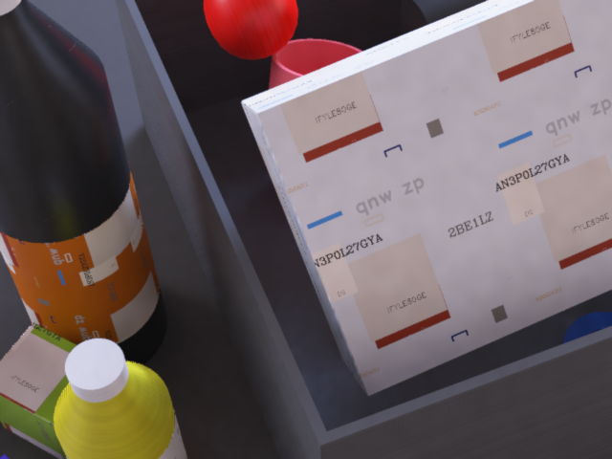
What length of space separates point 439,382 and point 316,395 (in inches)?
3.23

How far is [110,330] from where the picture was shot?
0.694 metres

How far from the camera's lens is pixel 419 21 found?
733mm

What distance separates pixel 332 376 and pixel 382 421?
208 millimetres

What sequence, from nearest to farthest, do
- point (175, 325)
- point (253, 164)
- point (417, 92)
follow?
point (417, 92) → point (175, 325) → point (253, 164)

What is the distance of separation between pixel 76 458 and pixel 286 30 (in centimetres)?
31.5

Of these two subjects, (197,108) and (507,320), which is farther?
(197,108)

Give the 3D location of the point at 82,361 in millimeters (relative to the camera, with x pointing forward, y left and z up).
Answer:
(555, 113, -67)

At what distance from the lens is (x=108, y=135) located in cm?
59.1

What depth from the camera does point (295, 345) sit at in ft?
2.445

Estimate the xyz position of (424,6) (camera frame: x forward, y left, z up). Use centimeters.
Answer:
(72.3, -7.8, 14.8)

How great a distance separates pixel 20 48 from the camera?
53.5cm

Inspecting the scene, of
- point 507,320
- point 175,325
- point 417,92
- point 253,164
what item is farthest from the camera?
point 253,164

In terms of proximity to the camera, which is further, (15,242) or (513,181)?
(15,242)

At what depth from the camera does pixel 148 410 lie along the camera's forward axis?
1.894ft

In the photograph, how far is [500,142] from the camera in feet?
1.851

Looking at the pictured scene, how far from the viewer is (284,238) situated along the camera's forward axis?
802mm

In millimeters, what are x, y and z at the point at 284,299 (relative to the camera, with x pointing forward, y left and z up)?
(769, 15, -49)

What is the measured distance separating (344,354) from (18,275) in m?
0.204

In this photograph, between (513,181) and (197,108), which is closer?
(513,181)

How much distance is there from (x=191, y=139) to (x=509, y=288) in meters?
0.202

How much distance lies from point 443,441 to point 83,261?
0.755 feet

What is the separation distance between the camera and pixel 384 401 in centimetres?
71.6
